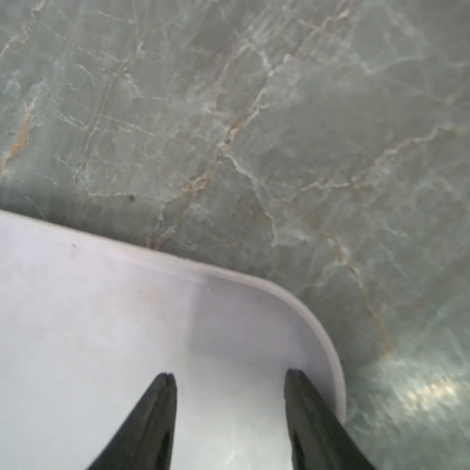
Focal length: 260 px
[request] fingertips—the pale lavender plastic tray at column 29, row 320 distance?
[reply] 111 mm
